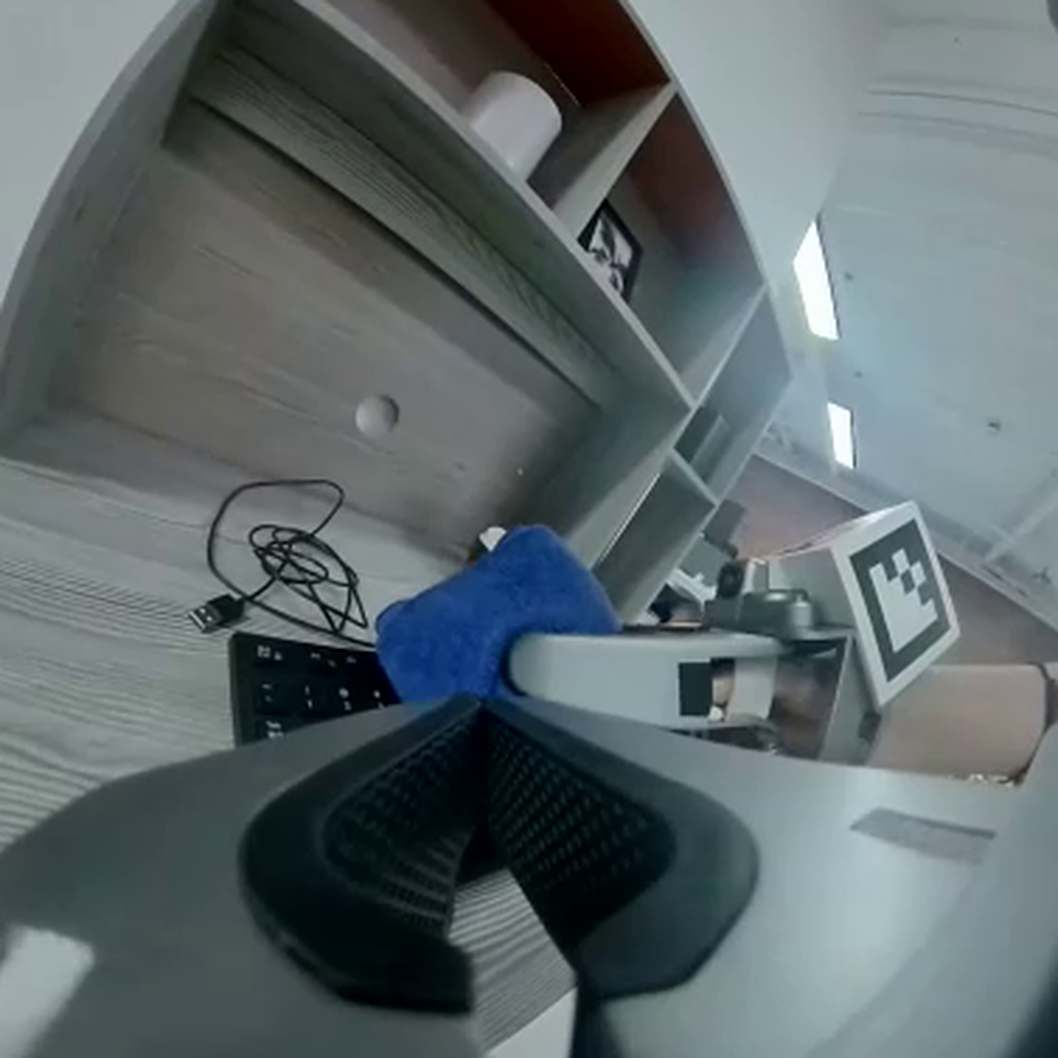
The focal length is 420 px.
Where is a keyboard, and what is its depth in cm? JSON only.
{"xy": [293, 686], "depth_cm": 17.3}
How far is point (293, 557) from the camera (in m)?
0.313
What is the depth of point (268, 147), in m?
0.280
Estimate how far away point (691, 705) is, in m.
0.131
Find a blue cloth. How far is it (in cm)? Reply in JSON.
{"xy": [442, 641], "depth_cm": 16.3}
